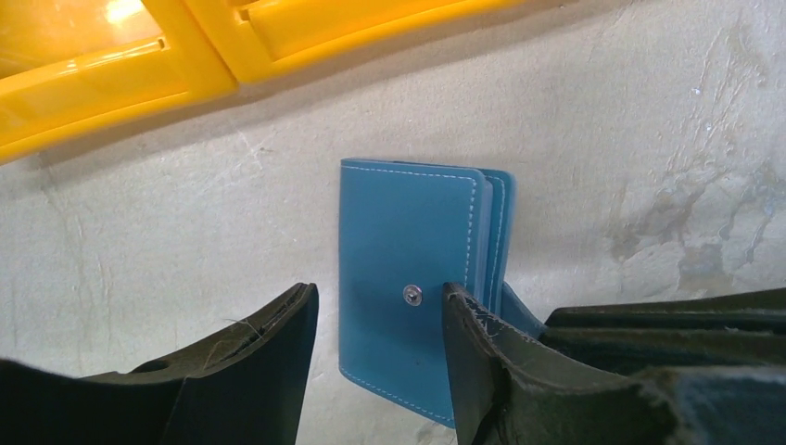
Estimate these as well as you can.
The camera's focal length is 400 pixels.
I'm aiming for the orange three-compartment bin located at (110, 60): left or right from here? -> Left.
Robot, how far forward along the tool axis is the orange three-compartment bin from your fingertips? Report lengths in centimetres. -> ~5.0cm.
